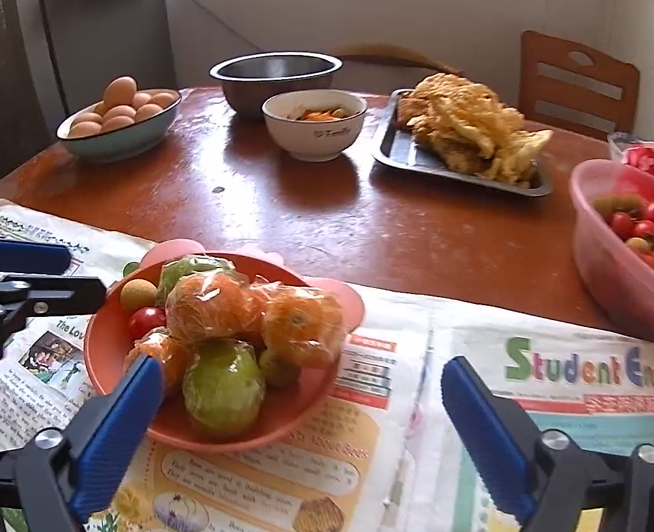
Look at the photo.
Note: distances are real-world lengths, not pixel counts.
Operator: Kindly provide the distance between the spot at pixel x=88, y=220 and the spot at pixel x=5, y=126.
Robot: That's roughly 74.2 centimeters.
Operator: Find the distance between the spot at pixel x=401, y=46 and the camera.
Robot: 103.5 centimeters.
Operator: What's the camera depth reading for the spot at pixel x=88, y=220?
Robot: Maybe 32.9 centimeters.
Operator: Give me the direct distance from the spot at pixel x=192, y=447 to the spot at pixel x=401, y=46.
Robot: 121.0 centimeters or so.
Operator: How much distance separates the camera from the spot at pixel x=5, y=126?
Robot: Maybe 66.6 centimeters.
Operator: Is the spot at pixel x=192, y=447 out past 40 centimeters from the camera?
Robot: No
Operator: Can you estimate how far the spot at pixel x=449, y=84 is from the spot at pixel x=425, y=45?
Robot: Somewhere around 81.3 centimeters.
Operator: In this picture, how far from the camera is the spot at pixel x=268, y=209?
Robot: It's roughly 34.2 centimeters from the lens.
